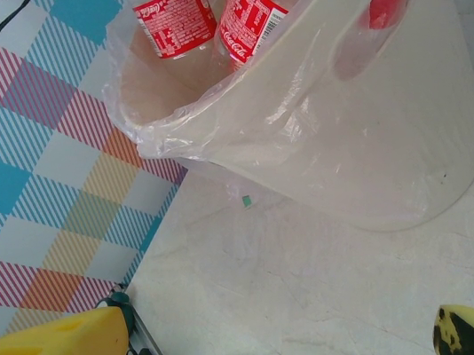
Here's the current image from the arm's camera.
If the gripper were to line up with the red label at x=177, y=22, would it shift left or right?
Left.
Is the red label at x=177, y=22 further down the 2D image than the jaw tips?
No.
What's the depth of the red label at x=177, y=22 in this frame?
Around 11.3 in.
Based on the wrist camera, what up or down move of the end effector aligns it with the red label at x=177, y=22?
Up by 2.8 in.
